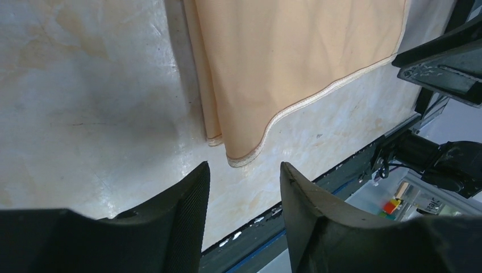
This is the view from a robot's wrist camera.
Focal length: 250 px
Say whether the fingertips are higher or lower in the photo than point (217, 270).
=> higher
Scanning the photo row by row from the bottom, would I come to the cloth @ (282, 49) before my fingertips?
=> no
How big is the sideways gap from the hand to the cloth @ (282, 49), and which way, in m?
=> right 0.026 meters
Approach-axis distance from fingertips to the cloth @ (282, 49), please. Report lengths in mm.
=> 75 millimeters
